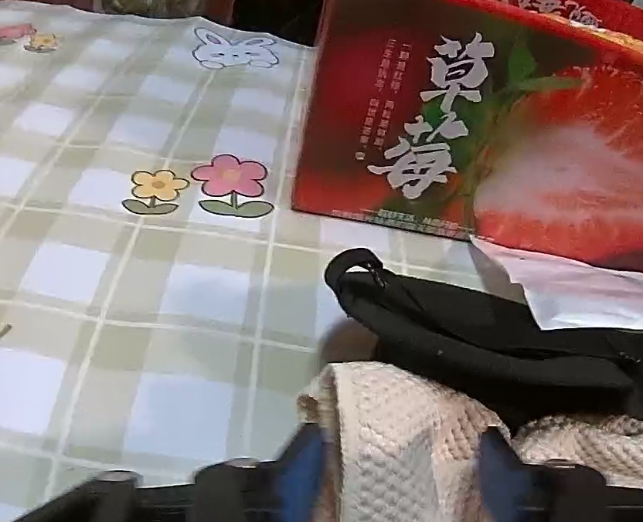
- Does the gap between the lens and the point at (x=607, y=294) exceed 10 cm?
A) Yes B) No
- A
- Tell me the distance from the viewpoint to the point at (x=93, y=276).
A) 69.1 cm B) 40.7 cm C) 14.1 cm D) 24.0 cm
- D
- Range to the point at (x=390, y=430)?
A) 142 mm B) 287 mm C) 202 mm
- A
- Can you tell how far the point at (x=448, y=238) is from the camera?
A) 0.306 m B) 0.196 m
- A
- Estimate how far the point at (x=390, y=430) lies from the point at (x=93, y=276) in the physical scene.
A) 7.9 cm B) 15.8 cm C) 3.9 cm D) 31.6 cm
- B
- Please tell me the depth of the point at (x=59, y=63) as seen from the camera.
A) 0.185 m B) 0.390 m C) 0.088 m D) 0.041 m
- B
